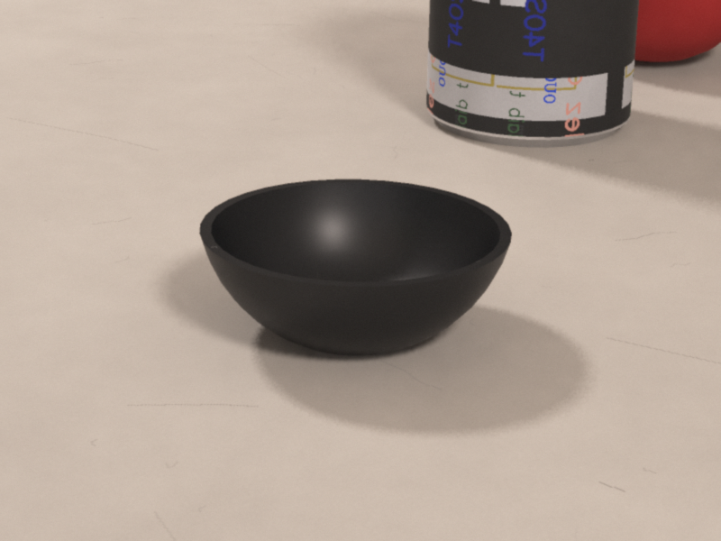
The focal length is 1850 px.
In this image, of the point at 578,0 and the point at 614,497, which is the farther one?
the point at 578,0

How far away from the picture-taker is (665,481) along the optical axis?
41.3cm

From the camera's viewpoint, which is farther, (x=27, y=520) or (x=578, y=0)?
(x=578, y=0)

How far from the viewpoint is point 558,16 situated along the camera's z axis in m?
0.622

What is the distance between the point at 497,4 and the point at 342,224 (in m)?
0.143

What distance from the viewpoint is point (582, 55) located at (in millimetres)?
630

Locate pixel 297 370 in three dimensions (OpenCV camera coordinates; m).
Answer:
(-0.016, 0.025, 0.465)

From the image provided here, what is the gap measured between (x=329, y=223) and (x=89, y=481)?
0.133 metres

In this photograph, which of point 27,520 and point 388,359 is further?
point 388,359

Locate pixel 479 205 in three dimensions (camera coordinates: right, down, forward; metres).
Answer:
(0.032, -0.018, 0.500)

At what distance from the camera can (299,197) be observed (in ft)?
1.681

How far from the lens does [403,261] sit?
1.674 feet

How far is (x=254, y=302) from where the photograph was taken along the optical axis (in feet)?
1.506

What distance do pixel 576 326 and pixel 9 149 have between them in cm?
23.0

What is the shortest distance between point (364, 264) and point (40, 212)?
0.117m

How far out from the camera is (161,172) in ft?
2.000

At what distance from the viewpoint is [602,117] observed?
644 millimetres
